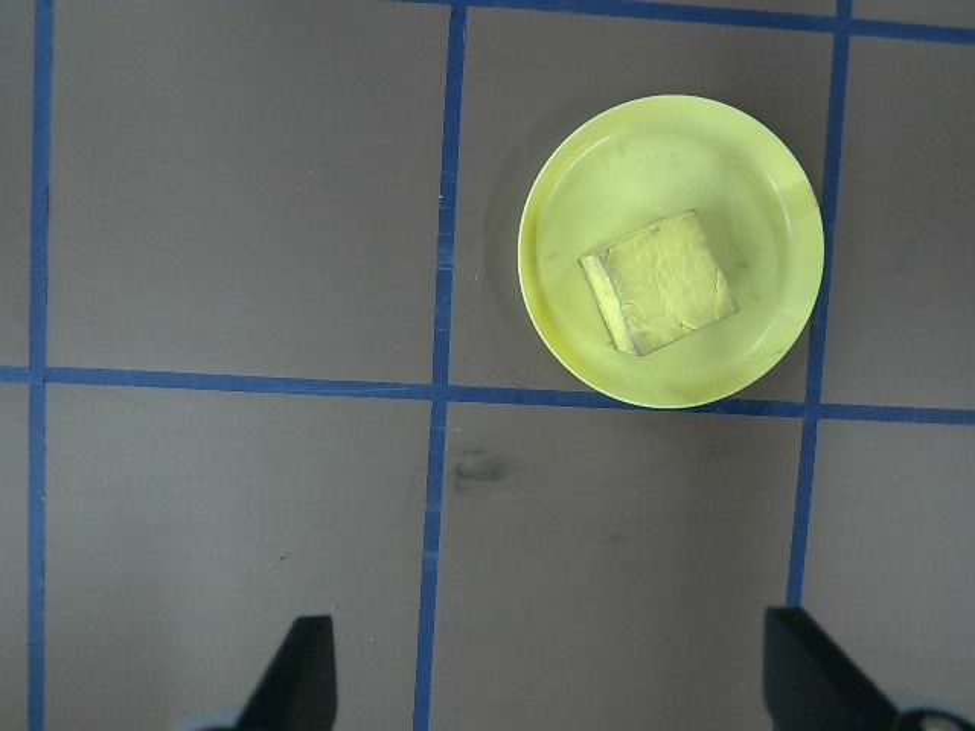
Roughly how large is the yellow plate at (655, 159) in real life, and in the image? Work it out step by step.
Physical span ≈ 18.6 cm
Opposite edges: (670, 96), (670, 407)
Apparent span = 407 - 96 = 311 px
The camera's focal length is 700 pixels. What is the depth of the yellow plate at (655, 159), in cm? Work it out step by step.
Depth = focal length · physical span / apparent span = 700 · 18.6 / 311 = 41.9 cm
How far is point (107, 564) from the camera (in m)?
0.441
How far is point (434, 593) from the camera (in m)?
0.453
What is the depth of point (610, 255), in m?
0.380
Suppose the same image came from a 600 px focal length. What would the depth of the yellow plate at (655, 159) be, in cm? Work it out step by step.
Depth = focal length · physical span / apparent span = 600 · 18.6 / 311 = 35.9 cm
